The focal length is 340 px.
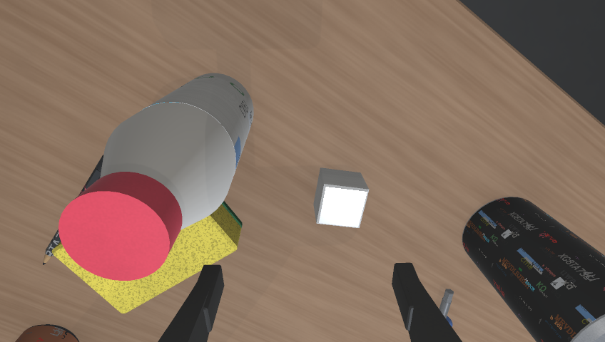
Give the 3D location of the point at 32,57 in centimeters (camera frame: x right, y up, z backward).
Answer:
(-17.4, 7.3, -22.1)

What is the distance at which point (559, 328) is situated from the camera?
185 mm

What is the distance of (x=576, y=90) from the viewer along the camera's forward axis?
3.329 feet

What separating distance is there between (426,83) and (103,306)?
32.5 cm

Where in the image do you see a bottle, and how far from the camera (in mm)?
(161, 176), 110 mm

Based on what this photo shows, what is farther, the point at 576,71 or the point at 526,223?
the point at 576,71

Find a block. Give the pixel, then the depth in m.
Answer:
[339,198], 0.236 m

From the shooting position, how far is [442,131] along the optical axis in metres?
0.25

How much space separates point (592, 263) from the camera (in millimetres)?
197

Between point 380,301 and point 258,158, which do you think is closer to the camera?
point 258,158

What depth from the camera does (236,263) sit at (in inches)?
11.51

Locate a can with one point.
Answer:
(539, 270)

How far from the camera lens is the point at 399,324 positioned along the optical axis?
1.078 ft

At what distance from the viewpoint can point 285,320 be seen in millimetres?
320

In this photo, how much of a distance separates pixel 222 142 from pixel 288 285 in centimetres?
20.1

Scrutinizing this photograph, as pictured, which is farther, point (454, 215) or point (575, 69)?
point (575, 69)

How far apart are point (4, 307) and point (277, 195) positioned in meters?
0.26

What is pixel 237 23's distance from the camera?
218 mm

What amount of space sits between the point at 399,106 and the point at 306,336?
231mm

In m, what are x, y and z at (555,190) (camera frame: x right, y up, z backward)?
(0.204, -0.016, -0.277)
